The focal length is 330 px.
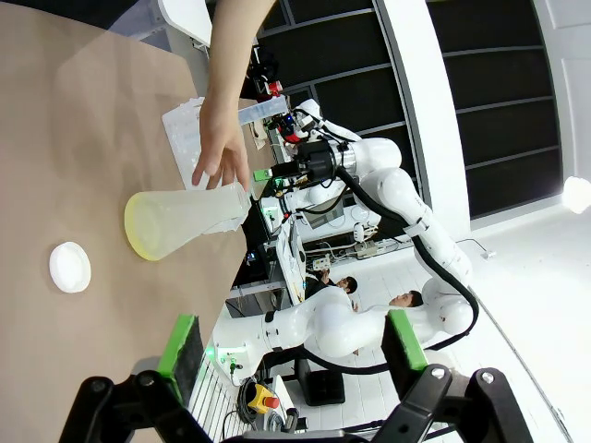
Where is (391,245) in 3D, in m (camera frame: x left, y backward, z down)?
(-1.556, -5.204, 0.282)

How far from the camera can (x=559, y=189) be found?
15.094 ft

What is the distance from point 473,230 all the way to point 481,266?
3.522 feet

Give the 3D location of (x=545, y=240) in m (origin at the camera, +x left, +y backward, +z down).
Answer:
(-3.719, -3.955, 0.192)

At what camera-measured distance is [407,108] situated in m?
4.39

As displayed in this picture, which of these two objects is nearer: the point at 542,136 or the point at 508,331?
the point at 508,331

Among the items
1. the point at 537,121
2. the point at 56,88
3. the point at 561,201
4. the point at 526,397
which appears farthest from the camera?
the point at 561,201

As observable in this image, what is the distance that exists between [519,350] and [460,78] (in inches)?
144.24

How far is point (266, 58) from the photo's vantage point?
384.7cm

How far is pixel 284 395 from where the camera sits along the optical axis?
1207mm

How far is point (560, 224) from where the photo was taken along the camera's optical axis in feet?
13.49

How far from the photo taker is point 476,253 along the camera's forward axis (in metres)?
4.37

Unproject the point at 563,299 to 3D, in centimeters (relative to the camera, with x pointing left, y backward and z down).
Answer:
(-308.5, -286.1, 82.4)

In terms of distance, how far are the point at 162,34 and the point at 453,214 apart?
4.64 meters

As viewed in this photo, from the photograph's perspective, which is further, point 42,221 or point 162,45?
point 162,45

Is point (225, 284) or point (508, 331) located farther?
point (508, 331)

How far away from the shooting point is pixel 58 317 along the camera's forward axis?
0.26 meters

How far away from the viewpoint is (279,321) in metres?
0.88

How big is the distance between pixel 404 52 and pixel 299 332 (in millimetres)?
4307

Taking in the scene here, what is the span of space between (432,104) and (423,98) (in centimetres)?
16.5

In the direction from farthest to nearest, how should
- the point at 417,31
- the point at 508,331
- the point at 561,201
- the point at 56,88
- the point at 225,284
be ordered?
the point at 561,201 → the point at 417,31 → the point at 508,331 → the point at 225,284 → the point at 56,88

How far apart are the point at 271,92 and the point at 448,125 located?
2516 mm

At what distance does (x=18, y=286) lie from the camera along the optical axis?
224 millimetres
